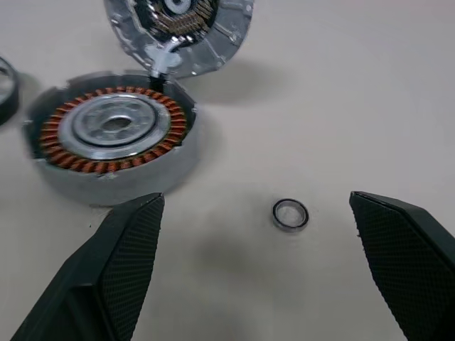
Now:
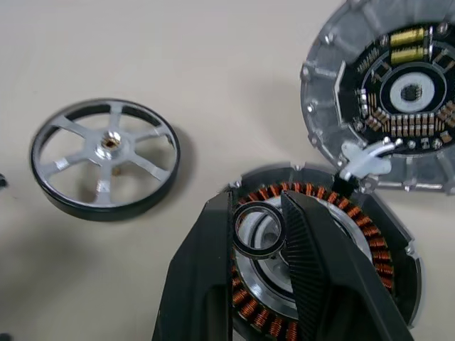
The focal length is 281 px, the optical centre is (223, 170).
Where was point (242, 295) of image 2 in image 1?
[62, 154]
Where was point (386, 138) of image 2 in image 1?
[173, 36]
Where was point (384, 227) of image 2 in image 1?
[182, 103]
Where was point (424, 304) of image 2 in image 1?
[218, 153]
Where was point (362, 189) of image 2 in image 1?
[168, 81]
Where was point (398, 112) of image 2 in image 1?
[175, 14]
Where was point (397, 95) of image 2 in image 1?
[170, 1]
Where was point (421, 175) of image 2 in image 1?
[201, 60]
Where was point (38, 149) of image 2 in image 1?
out of view
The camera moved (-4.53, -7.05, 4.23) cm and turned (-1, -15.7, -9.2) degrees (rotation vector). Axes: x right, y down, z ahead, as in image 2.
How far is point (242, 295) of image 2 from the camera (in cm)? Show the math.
Match in image 1: (62, 154)
Lens distortion: small
With the camera's turn undone = (62, 154) rotated by (1, 15.7, 9.2) degrees = (156, 134)
Disparity in y = 134 − 295 = -161 px
Pixels from centre = 134 − 170 = -36 px
Depth = (focal length × move down − pixels from centre × move ahead) ÷ disparity = (281 × (-7.05) − (-36) × 4.23) ÷ (-161) = (-1981.05 − (-152.28)) ÷ (-161) = -1828.77 ÷ (-161) = 11.4 cm
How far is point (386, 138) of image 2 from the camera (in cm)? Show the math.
Match in image 1: (173, 36)
Lens distortion: small
With the camera's turn undone = (173, 36) rotated by (1, 15.7, 9.2) degrees = (273, 30)
Disparity in x = 273 − 386 = -113 px
Pixels from centre = 273 − 223 = 50 px
Depth = (focal length × move right − pixels from centre × move ahead) ÷ disparity = (281 × (-4.53) − 50 × 4.23) ÷ (-113) = (-1272.93 − 211.5) ÷ (-113) = -1484.43 ÷ (-113) = 13.1 cm
